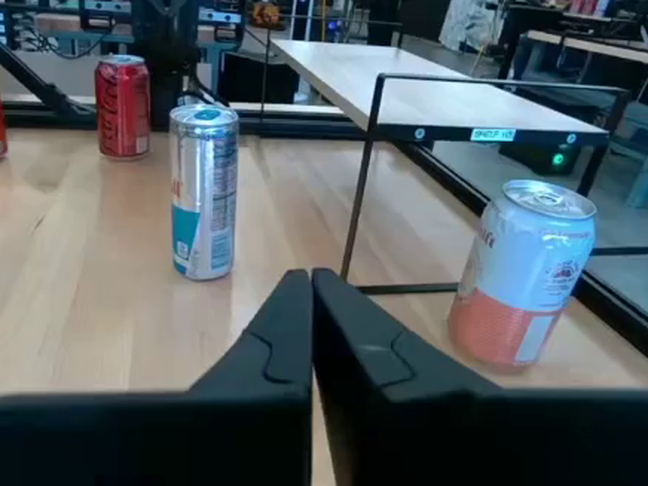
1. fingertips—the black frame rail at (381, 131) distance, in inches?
Roughly 10.1 inches.
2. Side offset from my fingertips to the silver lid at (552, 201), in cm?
Right 17.0 centimetres.
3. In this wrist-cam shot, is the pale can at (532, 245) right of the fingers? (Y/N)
Y.
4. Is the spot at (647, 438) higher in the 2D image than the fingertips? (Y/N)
N.
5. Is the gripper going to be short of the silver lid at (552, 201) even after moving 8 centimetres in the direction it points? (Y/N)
Y.
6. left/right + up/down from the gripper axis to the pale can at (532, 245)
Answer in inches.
Right 6.1 inches, down 2.4 inches.
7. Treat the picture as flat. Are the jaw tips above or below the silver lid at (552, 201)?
Below.
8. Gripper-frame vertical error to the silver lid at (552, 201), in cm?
Down 3.9 centimetres.
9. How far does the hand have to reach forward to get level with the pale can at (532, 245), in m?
Roughly 0.170 metres.
